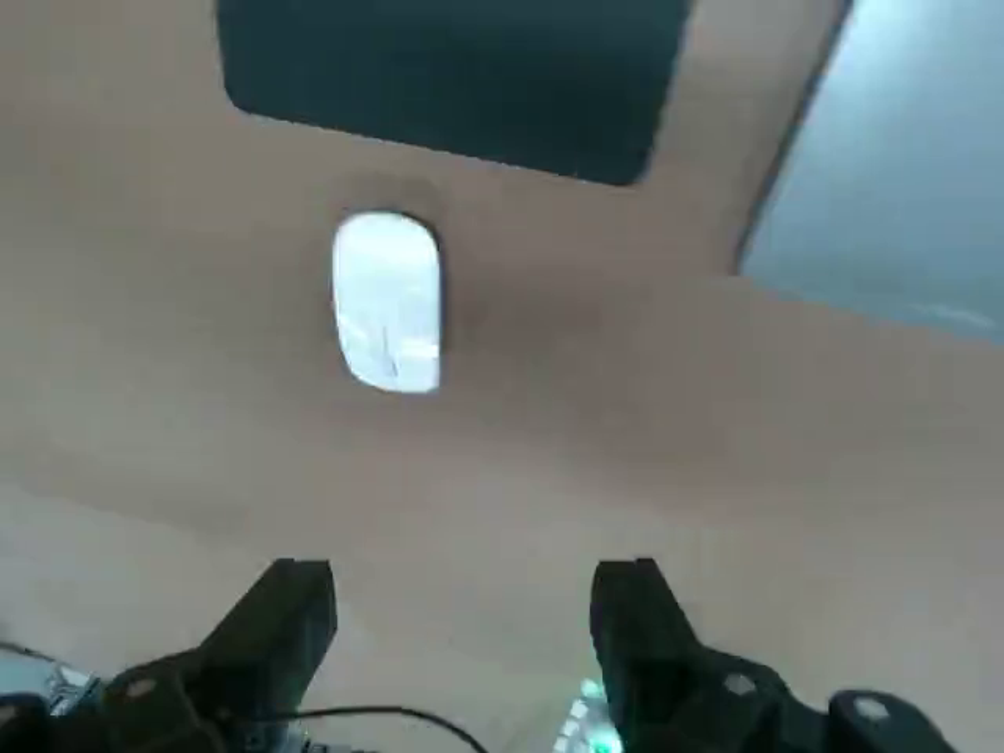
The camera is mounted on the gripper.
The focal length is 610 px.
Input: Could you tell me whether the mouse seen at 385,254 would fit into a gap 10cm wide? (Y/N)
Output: Y.
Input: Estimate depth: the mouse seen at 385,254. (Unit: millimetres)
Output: 311
